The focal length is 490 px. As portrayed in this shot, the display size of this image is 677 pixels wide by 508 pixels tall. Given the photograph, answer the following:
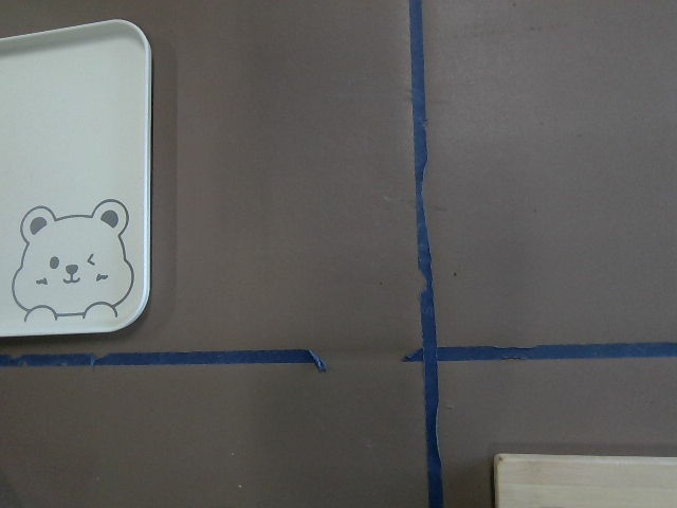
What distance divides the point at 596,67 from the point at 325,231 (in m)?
0.238

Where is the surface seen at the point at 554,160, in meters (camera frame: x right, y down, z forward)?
(0.159, -0.068, 0.362)

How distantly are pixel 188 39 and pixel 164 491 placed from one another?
0.372 meters

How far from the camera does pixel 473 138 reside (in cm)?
37.4

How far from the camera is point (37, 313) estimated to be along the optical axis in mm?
411

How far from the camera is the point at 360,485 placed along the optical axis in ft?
1.155

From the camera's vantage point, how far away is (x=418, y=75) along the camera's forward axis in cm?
38.8

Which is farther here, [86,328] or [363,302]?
[86,328]

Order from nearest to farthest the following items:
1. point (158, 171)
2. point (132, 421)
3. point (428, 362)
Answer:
1. point (428, 362)
2. point (132, 421)
3. point (158, 171)

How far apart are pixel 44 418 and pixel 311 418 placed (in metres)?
0.223

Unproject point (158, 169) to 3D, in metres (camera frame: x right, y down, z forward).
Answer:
(-0.153, -0.070, 0.413)

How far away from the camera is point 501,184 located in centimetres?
36.5

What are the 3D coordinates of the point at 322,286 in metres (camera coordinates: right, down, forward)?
(-0.014, 0.026, 0.377)

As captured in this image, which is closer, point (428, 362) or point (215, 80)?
point (428, 362)

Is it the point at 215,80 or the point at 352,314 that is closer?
the point at 352,314

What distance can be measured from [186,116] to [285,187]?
0.109 metres

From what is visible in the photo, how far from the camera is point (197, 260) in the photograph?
0.396 meters

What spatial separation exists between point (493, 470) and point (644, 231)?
19.9cm

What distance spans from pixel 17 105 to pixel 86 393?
26.8cm

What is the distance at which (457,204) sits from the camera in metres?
0.369

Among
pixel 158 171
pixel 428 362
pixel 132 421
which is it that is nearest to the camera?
pixel 428 362

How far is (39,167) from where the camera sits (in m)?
0.431

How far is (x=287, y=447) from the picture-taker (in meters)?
0.364
